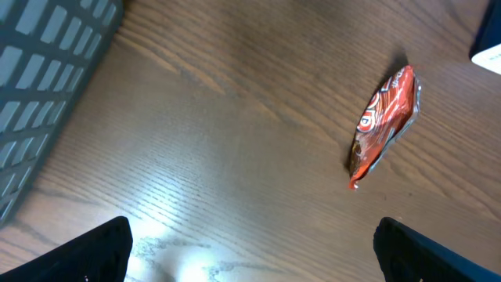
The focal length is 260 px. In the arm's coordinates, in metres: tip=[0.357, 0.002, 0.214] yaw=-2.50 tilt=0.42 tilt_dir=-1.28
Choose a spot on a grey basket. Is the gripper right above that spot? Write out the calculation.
Grey basket: at (56, 31)
Where the gripper would land: (224, 156)
Gap right in the image ≈ -0.125 m
Gap up in the image ≈ 0.106 m
Image right, in the arm's axes = (cos(yaw), sin(yaw)) = (cos(-2.50), sin(-2.50)) = (-0.801, -0.598)
Image up, in the arm's axes = (-sin(yaw), cos(yaw)) = (0.598, -0.801)
Move = gap right × image right + gap up × image up = -0.125 × (-0.801, -0.598) + 0.106 × (0.598, -0.801) = (0.164, -0.010) m
New position = tip + move = (0.357, 0.002) + (0.164, -0.010) = (0.521, -0.008) m
Distance to move = √(0.164² + (-0.010)²) = 0.164 m
Lined up (within 0.02 m)? 0.164 ≥ 0.02, so no
